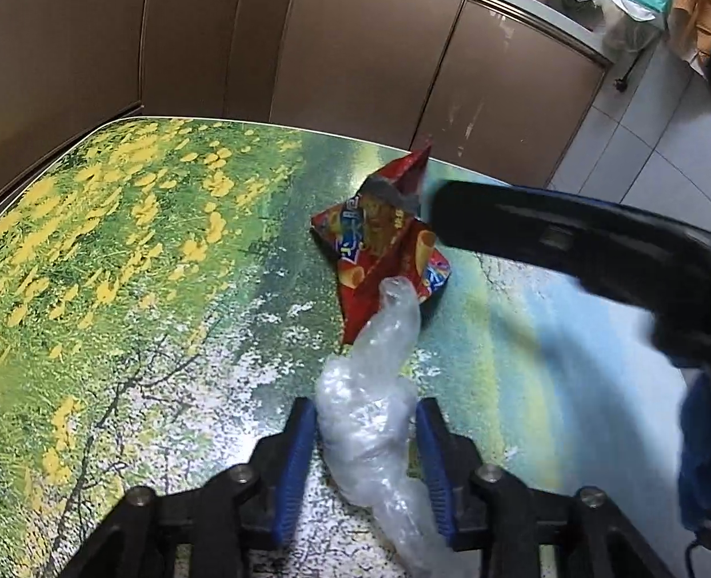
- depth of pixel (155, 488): 3.7in
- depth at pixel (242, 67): 26.9in
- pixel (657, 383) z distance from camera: 7.4in
